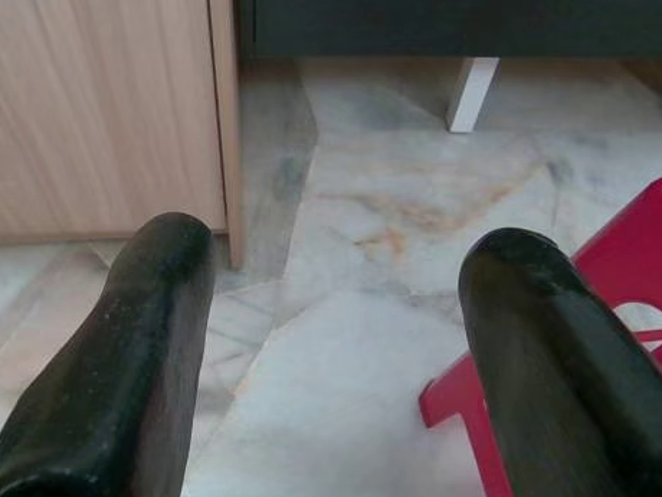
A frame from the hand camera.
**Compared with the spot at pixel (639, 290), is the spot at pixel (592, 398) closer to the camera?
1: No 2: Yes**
2

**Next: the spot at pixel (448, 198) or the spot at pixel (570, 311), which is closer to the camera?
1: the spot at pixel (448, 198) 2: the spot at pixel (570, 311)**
2

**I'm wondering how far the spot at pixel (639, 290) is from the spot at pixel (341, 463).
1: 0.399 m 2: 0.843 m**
1

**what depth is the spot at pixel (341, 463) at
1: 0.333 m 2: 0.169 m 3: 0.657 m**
3

